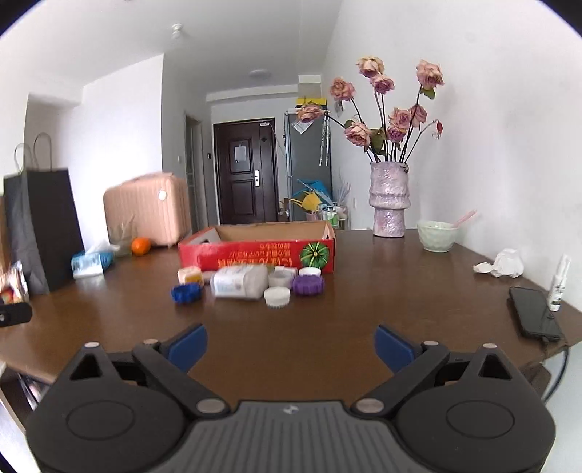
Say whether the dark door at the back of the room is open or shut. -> The dark door at the back is shut.
From this vantage point, how far off is the spot at (190,275), in m? -> 0.462
I want to know how far the white cap at (277,297) is from the camera. I need it in m. -> 0.398
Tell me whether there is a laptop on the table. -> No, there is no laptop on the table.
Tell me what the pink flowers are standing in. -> The pink flowers are standing in a tall, textured vase.
Tell me how far into the scene the bowl at (437,236) sits, measured from the camera. I need it in m. -> 0.600
